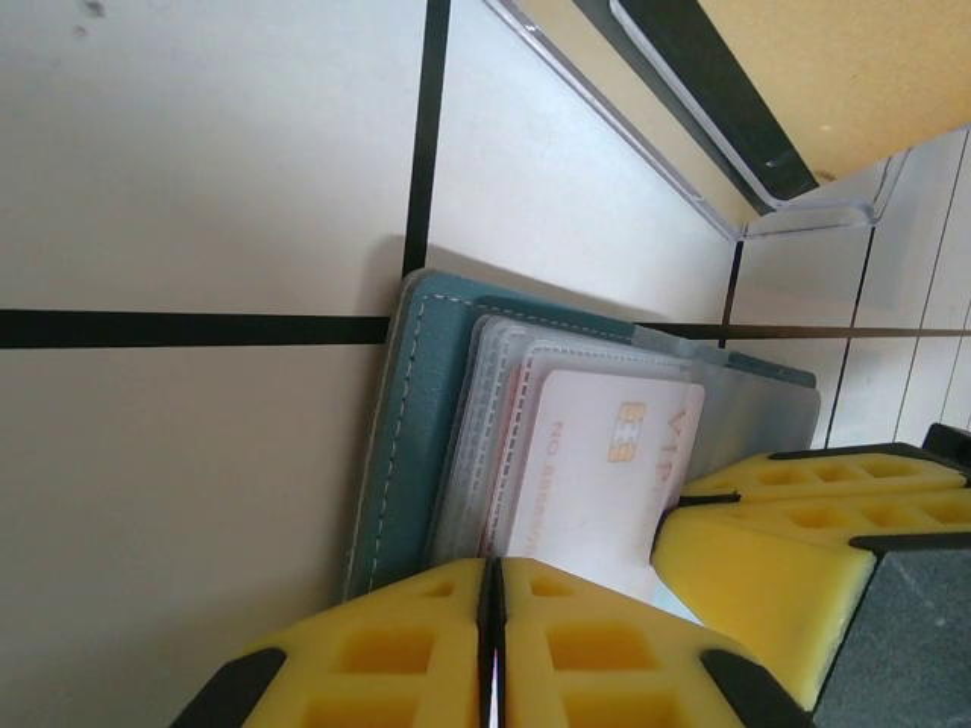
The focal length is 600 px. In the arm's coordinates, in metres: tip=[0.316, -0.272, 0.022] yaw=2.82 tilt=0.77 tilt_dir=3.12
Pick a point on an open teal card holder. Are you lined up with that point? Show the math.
Open teal card holder: pixel (396, 442)
Going straight down, the gripper lands at: (430, 546)
Gap right in the picture ~ -0.011 m
Gap up in the picture ~ 0.025 m
Picture right, in the arm's axes = (cos(yaw), sin(yaw)) = (cos(2.82), sin(2.82)) = (-0.949, 0.316)
Picture up, in the arm's axes = (-sin(yaw), cos(yaw)) = (-0.316, -0.949)
Move = gap right * picture right + gap up * picture up = -0.011 * (-0.949, 0.316) + 0.025 * (-0.316, -0.949) = (0.003, -0.027) m
Target = tip + move = (0.316, -0.272) + (0.003, -0.027) = (0.319, -0.299) m
Distance to move = sqrt(0.003**2 + (-0.027)**2) = 0.027 m
Lined up (within 0.02 m)? 0.027 >= 0.02, so no
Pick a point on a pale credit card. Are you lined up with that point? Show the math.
Pale credit card: pixel (583, 487)
Going straight down, the gripper lands at: (430, 546)
Gap right in the picture ~ 0.022 m
Gap up in the picture ~ 0.009 m
Picture right, in the arm's axes = (cos(yaw), sin(yaw)) = (cos(2.82), sin(2.82)) = (-0.949, 0.316)
Picture up, in the arm's axes = (-sin(yaw), cos(yaw)) = (-0.316, -0.949)
Move = gap right * picture right + gap up * picture up = 0.022 * (-0.949, 0.316) + 0.009 * (-0.316, -0.949) = (-0.024, -0.002) m
Target = tip + move = (0.316, -0.272) + (-0.024, -0.002) = (0.292, -0.274) m
Distance to move = sqrt((-0.024)**2 + (-0.002)**2) = 0.024 m
Lined up (within 0.02 m)? 0.024 >= 0.02, so no
